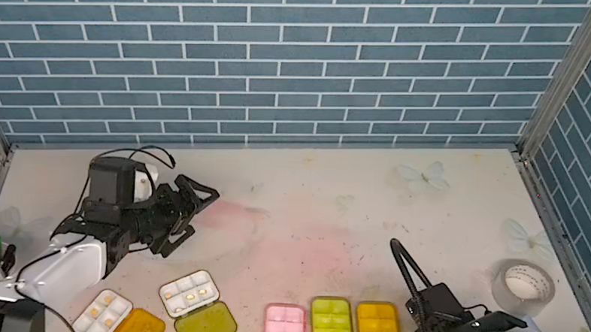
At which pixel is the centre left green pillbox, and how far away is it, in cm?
(201, 318), 97.2 cm
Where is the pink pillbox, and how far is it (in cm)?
(283, 325), 94.9 cm
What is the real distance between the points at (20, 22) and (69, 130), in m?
0.281
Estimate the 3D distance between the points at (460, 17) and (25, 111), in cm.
90.5
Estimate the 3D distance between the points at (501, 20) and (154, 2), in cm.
64.4
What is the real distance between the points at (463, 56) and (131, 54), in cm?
65.7
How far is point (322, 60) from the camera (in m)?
1.095
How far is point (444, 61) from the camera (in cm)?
110.4
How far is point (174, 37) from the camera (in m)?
1.058
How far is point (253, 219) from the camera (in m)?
1.112
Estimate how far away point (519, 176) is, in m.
1.203
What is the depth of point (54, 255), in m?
0.614
